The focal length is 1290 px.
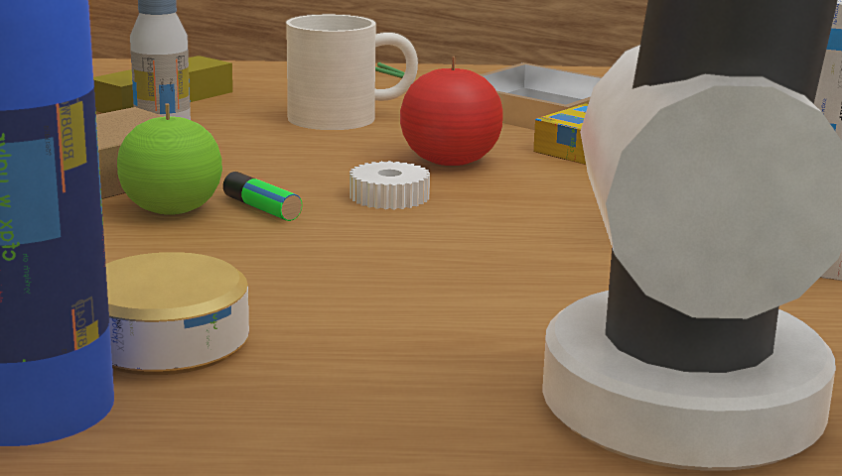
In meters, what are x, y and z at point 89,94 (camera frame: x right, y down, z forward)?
(-0.139, -0.060, 0.542)

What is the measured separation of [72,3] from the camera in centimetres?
52.1

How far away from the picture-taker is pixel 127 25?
483.5 centimetres

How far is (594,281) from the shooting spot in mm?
757

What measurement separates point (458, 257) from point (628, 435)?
0.254 meters

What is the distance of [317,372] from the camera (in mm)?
635

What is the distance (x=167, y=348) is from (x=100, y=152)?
28.5cm

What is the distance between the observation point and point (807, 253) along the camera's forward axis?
20.75 inches

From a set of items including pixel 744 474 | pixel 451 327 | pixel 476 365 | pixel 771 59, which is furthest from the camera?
pixel 451 327

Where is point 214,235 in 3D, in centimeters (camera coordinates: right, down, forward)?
(-13.0, -0.2, 81.5)

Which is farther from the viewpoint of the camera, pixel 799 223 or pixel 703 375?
pixel 703 375

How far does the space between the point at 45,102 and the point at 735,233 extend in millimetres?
284

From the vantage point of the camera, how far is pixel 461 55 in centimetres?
409.6

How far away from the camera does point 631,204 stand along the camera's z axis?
522 mm

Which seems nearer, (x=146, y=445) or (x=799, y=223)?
(x=799, y=223)

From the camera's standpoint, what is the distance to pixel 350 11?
4.275 meters

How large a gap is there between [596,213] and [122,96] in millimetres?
428
